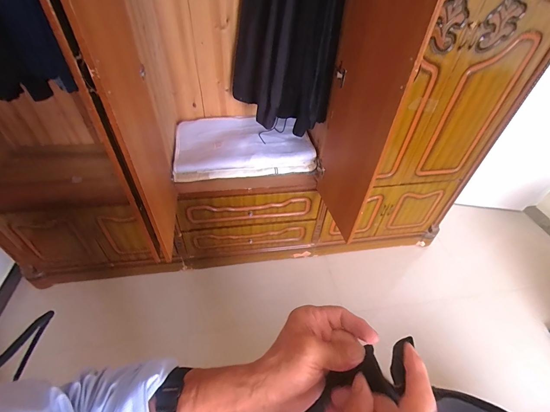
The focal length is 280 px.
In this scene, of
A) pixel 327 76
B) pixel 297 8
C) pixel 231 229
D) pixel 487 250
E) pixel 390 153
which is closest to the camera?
pixel 297 8

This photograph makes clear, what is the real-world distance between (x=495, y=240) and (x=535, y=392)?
108.5 cm

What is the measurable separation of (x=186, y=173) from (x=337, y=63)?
2.494 ft

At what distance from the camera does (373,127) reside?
83.8 centimetres

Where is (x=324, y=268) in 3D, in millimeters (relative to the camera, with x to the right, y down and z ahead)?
(311, 399, 1778)

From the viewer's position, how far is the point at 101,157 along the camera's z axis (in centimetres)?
143.0

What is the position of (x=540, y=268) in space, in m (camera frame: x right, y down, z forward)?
(1.956, 0.464, 2.068)

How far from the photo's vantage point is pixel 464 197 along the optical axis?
2.278m

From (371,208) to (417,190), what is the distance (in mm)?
247

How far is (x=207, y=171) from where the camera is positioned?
127.3 centimetres

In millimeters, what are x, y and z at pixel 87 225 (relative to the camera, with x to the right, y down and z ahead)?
(-841, 86, 1259)

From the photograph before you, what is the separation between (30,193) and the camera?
1.141 metres

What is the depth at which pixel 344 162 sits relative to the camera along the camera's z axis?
109.2 centimetres

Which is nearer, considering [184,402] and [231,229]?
[184,402]

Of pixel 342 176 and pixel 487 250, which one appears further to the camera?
pixel 487 250

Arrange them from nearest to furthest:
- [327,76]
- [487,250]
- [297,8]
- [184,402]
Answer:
[184,402] → [297,8] → [327,76] → [487,250]

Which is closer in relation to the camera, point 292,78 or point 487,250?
point 292,78

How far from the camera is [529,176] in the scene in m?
1.991

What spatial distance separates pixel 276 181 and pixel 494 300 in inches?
66.69

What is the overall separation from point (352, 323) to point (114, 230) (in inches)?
51.74

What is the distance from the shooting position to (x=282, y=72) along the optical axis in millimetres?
1109

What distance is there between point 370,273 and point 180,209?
49.99 inches

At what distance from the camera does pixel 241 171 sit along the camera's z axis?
129.6 cm
